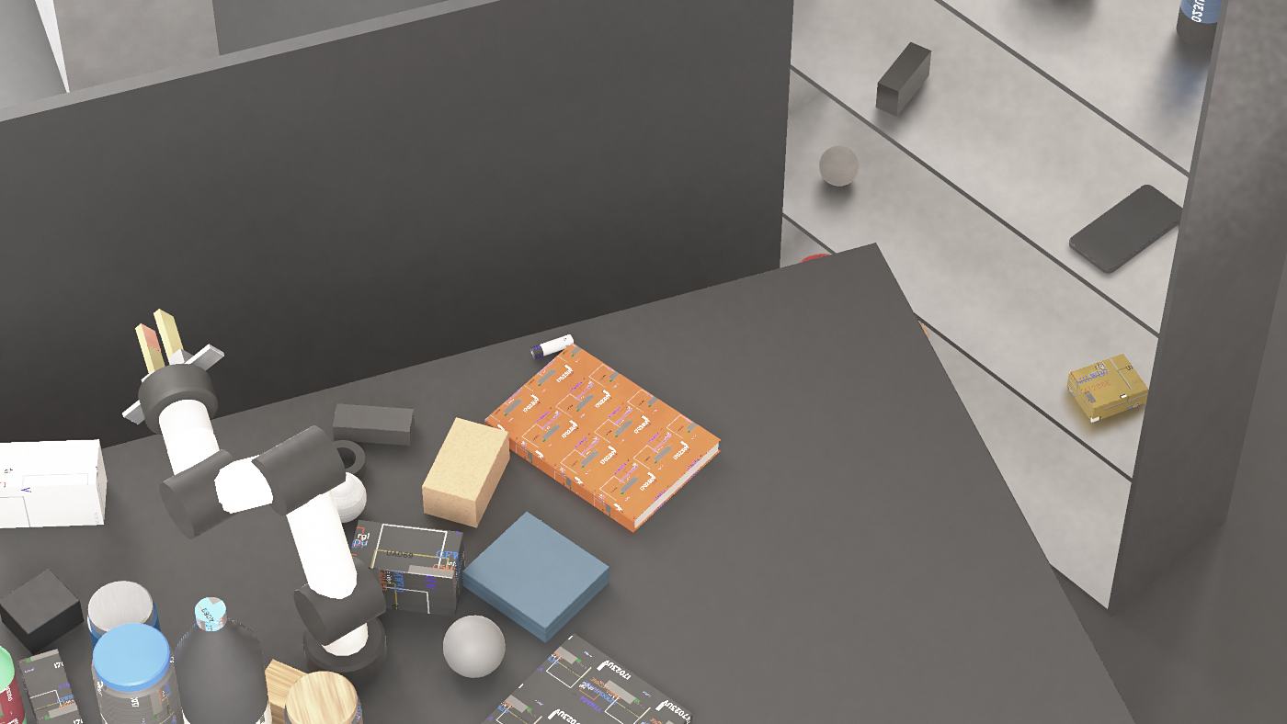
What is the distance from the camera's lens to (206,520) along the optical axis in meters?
3.439

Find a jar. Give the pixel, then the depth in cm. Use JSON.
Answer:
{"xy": [136, 677], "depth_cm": 342.7}

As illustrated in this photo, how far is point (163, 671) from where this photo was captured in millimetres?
3439

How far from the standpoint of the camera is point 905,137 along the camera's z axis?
4.342 meters

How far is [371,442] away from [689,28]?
0.678 meters

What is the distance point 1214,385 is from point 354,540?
1284 mm

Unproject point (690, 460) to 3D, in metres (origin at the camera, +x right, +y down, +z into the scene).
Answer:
(0.053, 0.111, 3.763)

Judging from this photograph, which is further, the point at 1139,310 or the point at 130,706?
the point at 1139,310

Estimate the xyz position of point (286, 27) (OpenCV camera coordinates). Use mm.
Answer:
(-567, -532, 5308)

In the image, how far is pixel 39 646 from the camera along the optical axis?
3.612 meters

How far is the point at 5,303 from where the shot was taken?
4.026m

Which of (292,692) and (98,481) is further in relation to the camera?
(98,481)

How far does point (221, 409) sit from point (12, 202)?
51.0 centimetres

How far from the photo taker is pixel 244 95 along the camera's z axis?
3.906m

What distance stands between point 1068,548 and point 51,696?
1645 mm

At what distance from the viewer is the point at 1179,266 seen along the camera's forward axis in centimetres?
402.5

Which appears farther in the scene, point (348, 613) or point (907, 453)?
point (907, 453)

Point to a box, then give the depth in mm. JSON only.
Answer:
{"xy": [536, 576], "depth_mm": 3649}

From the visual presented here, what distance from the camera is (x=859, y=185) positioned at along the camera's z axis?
4683 millimetres
